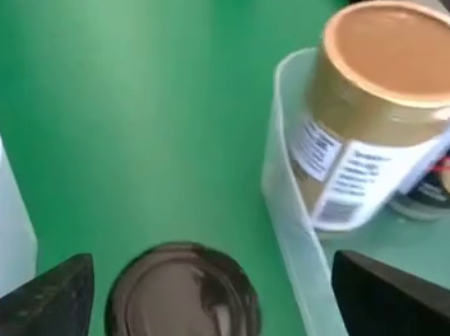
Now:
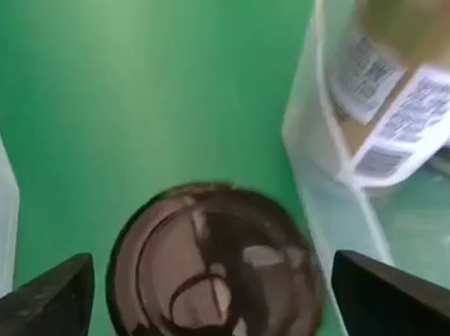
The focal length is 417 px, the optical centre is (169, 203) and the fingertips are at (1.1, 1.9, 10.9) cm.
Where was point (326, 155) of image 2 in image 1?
[293, 205]
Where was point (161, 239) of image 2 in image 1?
[147, 283]
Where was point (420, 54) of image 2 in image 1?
[349, 133]
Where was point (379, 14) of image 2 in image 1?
[317, 103]
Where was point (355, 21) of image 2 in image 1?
[304, 104]
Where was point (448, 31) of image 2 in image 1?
[366, 117]
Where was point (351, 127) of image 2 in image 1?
[310, 184]
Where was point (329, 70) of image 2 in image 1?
[289, 139]
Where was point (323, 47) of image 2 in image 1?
[282, 122]
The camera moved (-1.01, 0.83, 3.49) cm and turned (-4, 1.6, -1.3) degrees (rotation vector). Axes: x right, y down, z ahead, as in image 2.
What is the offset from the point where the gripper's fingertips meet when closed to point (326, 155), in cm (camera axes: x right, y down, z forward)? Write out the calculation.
In image 1: (293, 205)
Lens distortion: small
Corrected for the turn = (293, 205) rotated by (4, -1.6, 1.3) degrees = (281, 179)
Parallax in x = 281 - 326 = -45 px
Pixels from centre = 281 - 169 = 112 px
Depth = (focal length * move right - pixels from centre * move ahead) / parallax = (417 * (-1.01) - 112 * 3.49) / (-45) = (-421.17 - 390.88) / (-45) = -812.05 / (-45) = 18.0 cm
Right of the camera = (x - centre x) * depth / focal length = (326 - 169) * 18.0 / 417 = 6.8 cm
Down from the camera = (y - centre y) * depth / focal length = (155 - 203) * 18.0 / 417 = -2.1 cm
From the fingertips = (right, down, depth) - fingertips = (6.8, -2.1, 18.0) - (1.1, 1.9, 10.9) = (5.7, -4.0, 7.1) cm
Would closing now pinch that exact spot? no
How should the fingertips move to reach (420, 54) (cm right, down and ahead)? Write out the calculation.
In image 1: (349, 133)
Lens distortion: small
Corrected for the turn = (349, 133) rotated by (4, -1.6, 1.3) degrees = (340, 108)
Parallax in x = 340 - 420 = -80 px
Pixels from centre = 340 - 169 = 171 px
Depth = (focal length * move right - pixels from centre * move ahead) / parallax = (417 * (-1.01) - 171 * 3.49) / (-80) = (-421.17 - 596.79) / (-80) = -1017.96 / (-80) = 12.7 cm
Right of the camera = (x - centre x) * depth / focal length = (420 - 169) * 12.7 / 417 = 7.6 cm
Down from the camera = (y - centre y) * depth / focal length = (54 - 203) * 12.7 / 417 = -4.5 cm
From the fingertips = (right, down, depth) - fingertips = (7.6, -4.5, 12.7) - (1.1, 1.9, 10.9) = (6.5, -6.4, 1.8) cm
Would closing now pinch that exact spot? no
